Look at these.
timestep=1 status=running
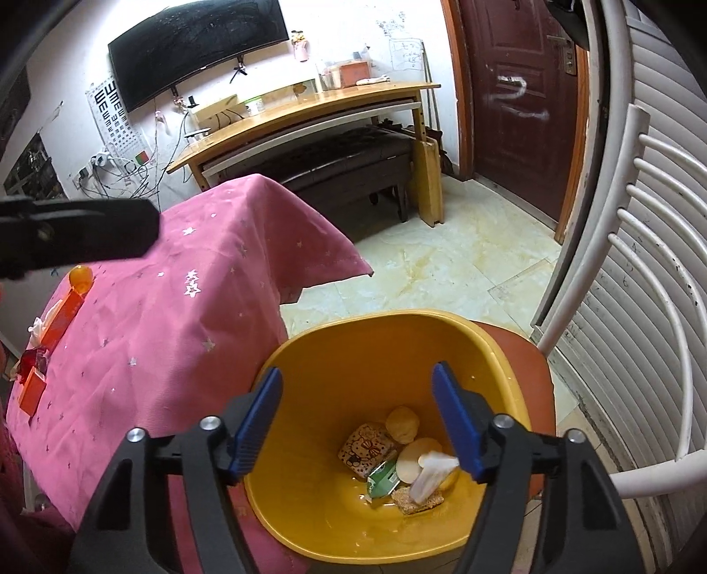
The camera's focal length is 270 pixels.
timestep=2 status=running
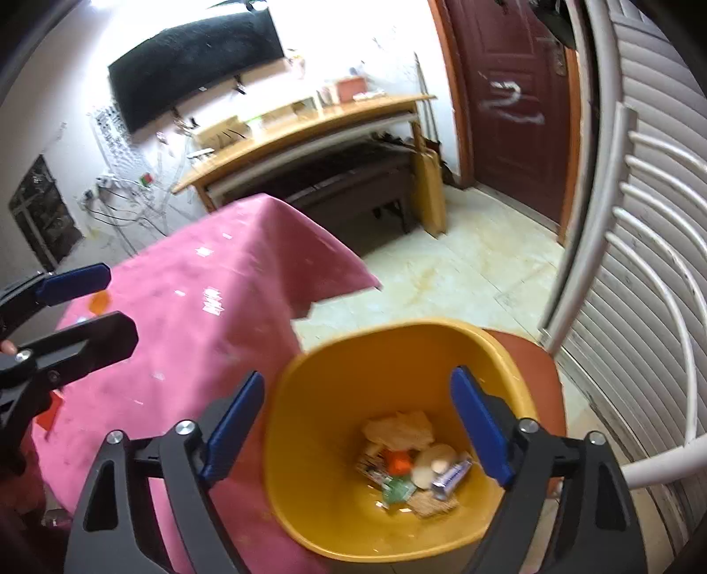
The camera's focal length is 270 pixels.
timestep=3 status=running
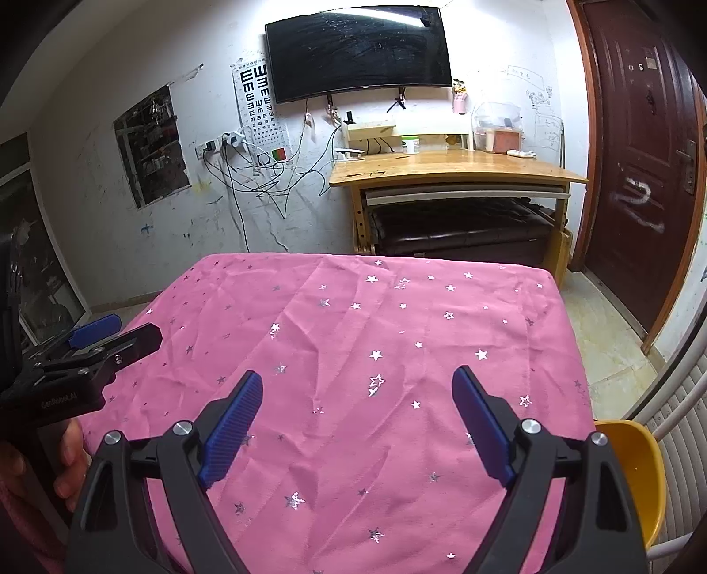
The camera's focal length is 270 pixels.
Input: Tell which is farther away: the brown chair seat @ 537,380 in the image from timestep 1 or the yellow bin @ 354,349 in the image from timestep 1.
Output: Of the brown chair seat @ 537,380 in the image from timestep 1 and the yellow bin @ 354,349 in the image from timestep 1, the camera is farther from the brown chair seat.
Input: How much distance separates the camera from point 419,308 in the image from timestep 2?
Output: The depth of point 419,308 in the image from timestep 2 is 110.2 cm.
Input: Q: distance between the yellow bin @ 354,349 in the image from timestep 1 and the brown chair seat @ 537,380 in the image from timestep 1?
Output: The brown chair seat @ 537,380 in the image from timestep 1 lies at a distance from the yellow bin @ 354,349 in the image from timestep 1 of about 33.2 cm.
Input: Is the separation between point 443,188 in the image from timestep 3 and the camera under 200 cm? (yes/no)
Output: Yes
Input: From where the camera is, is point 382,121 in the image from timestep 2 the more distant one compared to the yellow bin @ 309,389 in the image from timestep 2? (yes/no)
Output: Yes
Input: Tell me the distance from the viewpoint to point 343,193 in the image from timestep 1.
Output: The camera is separated from point 343,193 in the image from timestep 1 by 112.2 cm.
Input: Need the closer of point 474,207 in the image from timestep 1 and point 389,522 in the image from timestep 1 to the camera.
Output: Comparing how far point 474,207 in the image from timestep 1 and point 389,522 in the image from timestep 1 are from the camera, the nearer is point 389,522 in the image from timestep 1.
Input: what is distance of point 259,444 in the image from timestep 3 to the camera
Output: Measured from the camera, point 259,444 in the image from timestep 3 is 16.9 cm away.
